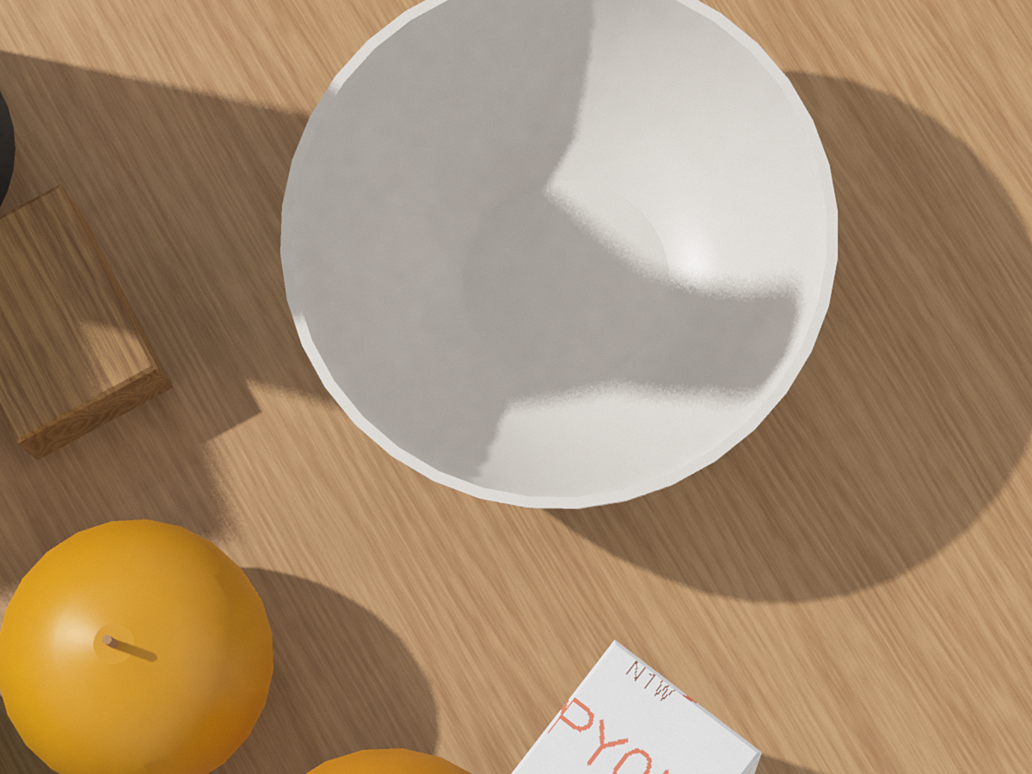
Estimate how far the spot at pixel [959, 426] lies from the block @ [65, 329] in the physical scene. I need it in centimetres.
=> Around 25.7 centimeters
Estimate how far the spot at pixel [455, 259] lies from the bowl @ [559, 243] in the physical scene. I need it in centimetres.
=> Around 3.1 centimeters
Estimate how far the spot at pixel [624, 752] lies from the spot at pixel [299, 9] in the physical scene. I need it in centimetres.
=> Around 31.6 centimeters
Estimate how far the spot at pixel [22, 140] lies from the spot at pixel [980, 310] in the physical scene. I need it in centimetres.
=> Around 28.6 centimeters
